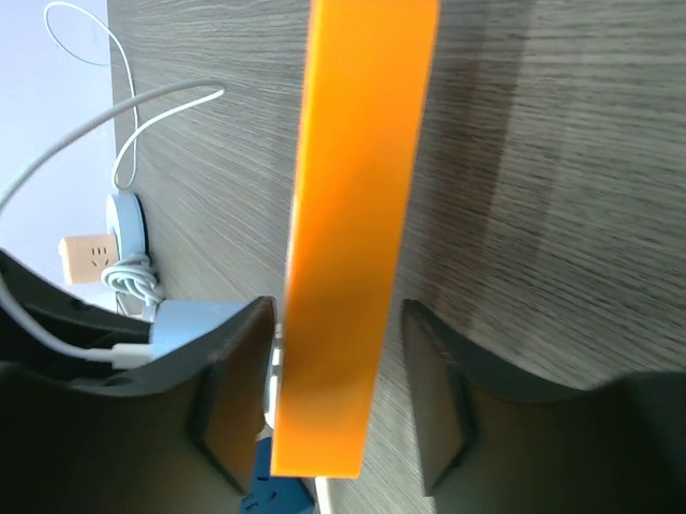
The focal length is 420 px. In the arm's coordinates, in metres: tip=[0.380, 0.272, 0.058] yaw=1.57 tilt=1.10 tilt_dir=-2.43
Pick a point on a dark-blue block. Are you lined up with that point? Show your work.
Dark-blue block: pixel (272, 495)
Going straight down, the gripper lands at: (416, 291)
Gap right in the image ~ -0.103 m
Gap up in the image ~ -0.151 m
Image right, in the arm's axes = (cos(yaw), sin(yaw)) = (cos(1.57), sin(1.57)) = (0.001, 1.000)
Image up, in the arm's axes = (-sin(yaw), cos(yaw)) = (-1.000, 0.001)
Move = gap right * image right + gap up * image up = -0.103 * (0.001, 1.000) + (-0.151) * (-1.000, 0.001) = (0.151, -0.103) m
New position = tip + move = (0.380, 0.272) + (0.151, -0.103) = (0.531, 0.169) m
Distance to move = sqrt(0.151**2 + (-0.103)**2) = 0.183 m
Lined up (within 0.02 m)? 0.183 >= 0.02, so no
